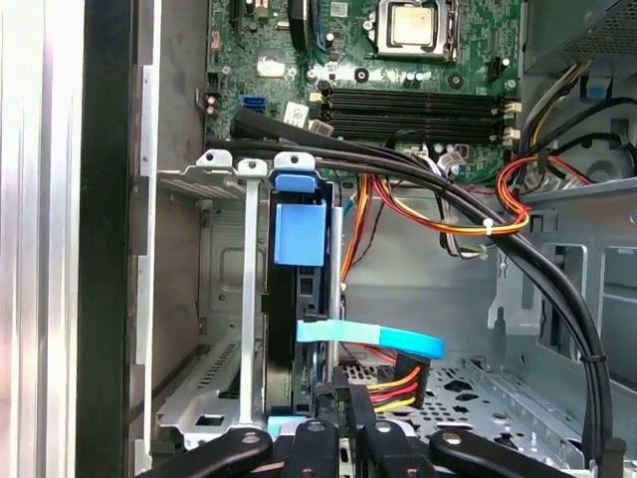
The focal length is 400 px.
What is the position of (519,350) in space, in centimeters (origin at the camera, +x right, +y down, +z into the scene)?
(15.5, 8.2, 30.1)

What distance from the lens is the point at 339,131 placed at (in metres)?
0.302

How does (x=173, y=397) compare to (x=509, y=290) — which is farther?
(x=509, y=290)

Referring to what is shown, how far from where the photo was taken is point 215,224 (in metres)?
0.322

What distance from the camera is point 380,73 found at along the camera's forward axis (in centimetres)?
30.9

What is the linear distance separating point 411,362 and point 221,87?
247mm

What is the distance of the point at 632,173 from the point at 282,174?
0.317 m

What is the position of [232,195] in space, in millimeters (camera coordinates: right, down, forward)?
(-61, -34, 280)

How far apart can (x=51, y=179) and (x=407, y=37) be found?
12.15 inches

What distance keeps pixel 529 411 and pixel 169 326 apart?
0.219 m

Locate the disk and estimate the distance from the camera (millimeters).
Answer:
[300, 240], 169 millimeters

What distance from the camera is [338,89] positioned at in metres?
0.302

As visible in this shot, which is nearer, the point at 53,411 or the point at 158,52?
the point at 158,52

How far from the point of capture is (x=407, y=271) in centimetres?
33.1

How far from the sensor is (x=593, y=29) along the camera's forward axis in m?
0.251

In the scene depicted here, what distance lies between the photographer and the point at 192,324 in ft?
0.965

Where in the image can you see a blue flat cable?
(373,340)

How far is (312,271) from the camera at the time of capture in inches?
6.88
